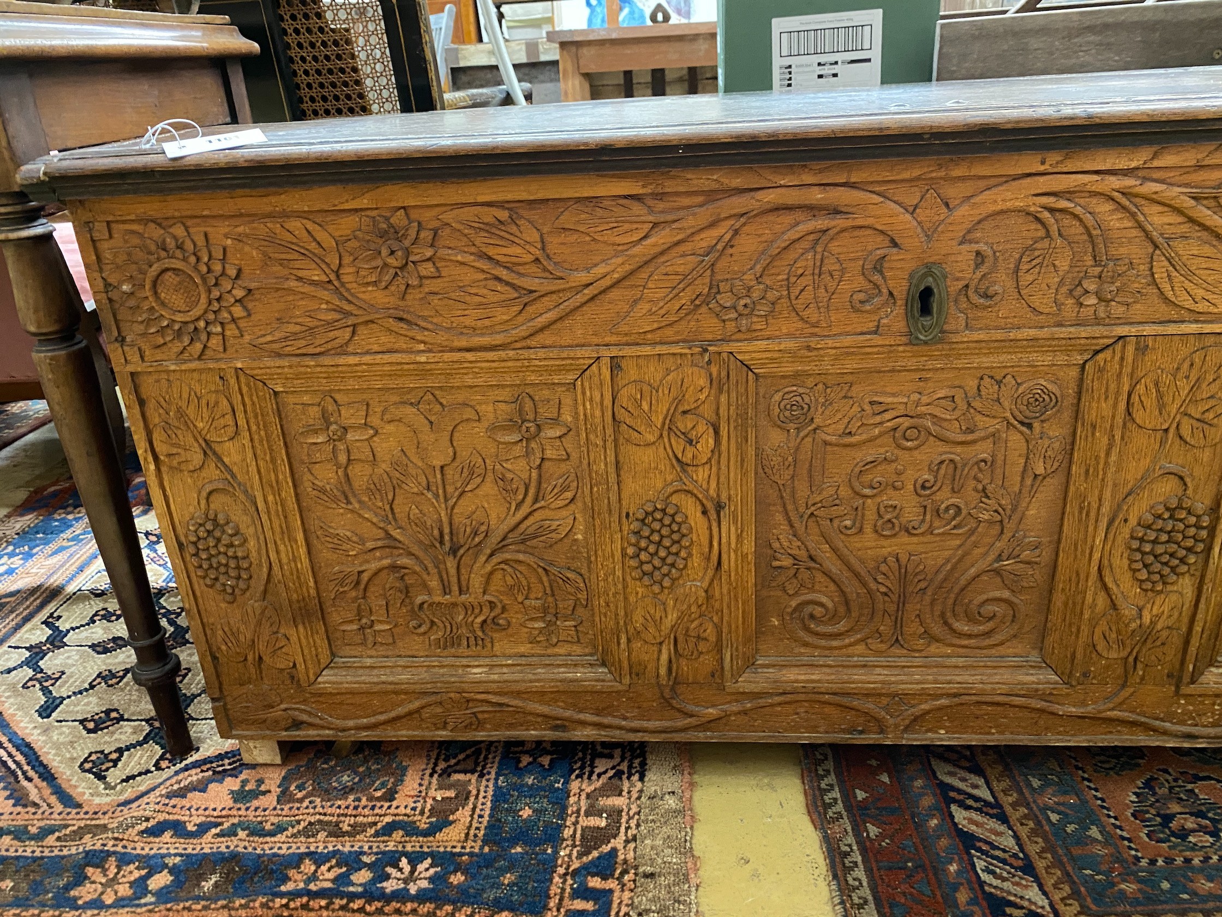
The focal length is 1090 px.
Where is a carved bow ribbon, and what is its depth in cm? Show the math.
Location: (915, 405)
Opposite edges: (866, 409), (966, 403)
Apparent size = √((966 − 866)² + (409 − 403)²) = 100 px
Physical size ≈ 8.8 cm
Distance = focal length × physical size / apparent size = 1090 × 8.8 / 100 = 95.9 cm
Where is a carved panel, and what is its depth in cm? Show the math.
Location: (443, 508)
Opposite edges: (286, 369), (592, 655)
Apparent size = √((592 − 286)² + (655 − 369)²) = 419 px
Physical size ≈ 38.9 cm
Distance = focal length × physical size / apparent size = 1090 × 38.9 / 419 = 101.2 cm
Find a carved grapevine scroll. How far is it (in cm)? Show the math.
Location: (668, 516)
Opposite edges: (670, 372), (672, 683)
Apparent size = √((672 − 670)² + (683 − 372)²) = 311 px
Physical size ≈ 28.6 cm
Distance = focal length × physical size / apparent size = 1090 × 28.6 / 311 = 100.2 cm
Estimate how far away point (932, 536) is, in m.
0.991
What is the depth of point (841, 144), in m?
0.859
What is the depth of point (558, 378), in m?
0.960
